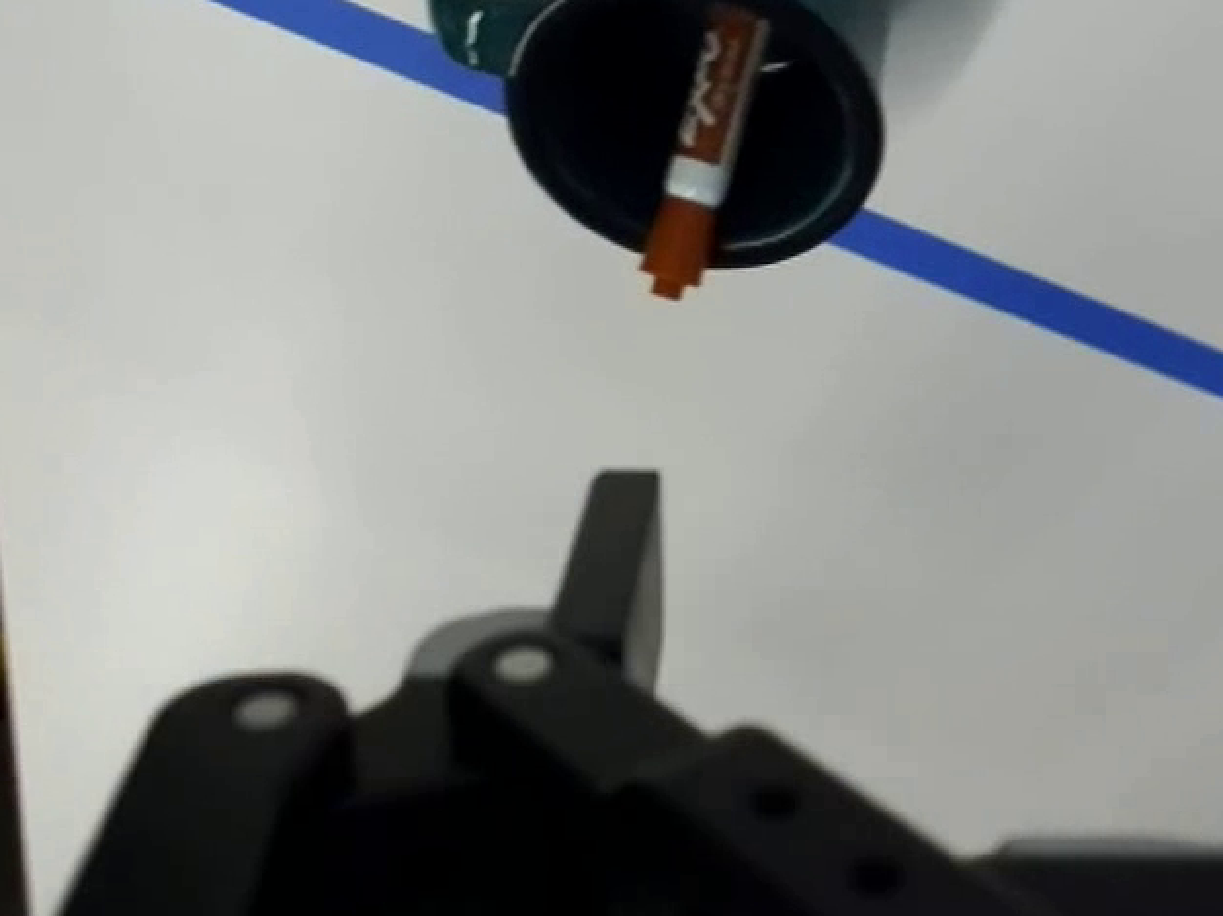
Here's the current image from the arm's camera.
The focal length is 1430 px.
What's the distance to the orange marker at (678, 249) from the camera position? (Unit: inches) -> Around 15.6 inches.
